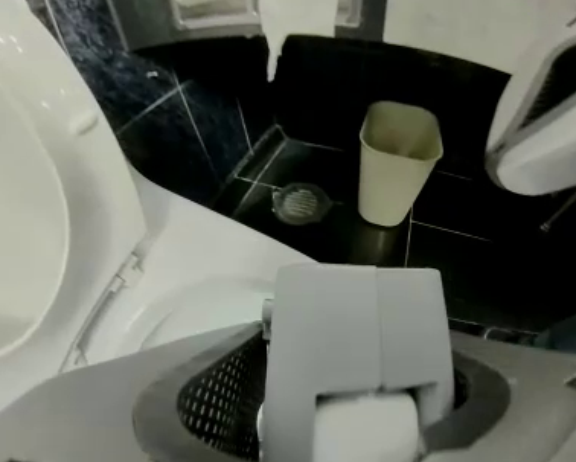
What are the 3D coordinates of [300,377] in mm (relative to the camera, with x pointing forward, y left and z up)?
(70, -3, -48)

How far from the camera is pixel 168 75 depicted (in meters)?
0.494

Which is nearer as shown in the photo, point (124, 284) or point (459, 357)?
point (459, 357)

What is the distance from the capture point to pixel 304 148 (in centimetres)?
98.5

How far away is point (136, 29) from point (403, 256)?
881 millimetres

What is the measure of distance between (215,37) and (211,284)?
0.375 metres

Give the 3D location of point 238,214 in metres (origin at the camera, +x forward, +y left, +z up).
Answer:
(0.836, 0.180, 0.059)

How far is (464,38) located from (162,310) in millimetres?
495

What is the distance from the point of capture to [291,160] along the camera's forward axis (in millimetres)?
950

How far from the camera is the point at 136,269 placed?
0.904ft

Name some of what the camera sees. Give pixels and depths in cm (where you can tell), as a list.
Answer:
- toilet brush [363, 441]
- round metal floor drain [300, 202]: 82.3 cm
- beige plastic bin [396, 165]: 46.9 cm

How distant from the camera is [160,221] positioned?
1.087 feet

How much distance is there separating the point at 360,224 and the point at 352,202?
0.324ft

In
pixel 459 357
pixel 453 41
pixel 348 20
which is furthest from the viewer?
pixel 348 20

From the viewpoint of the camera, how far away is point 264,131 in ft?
3.332

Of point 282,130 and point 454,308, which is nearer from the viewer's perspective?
point 454,308

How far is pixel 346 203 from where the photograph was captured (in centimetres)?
79.3

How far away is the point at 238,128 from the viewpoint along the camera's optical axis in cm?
84.6
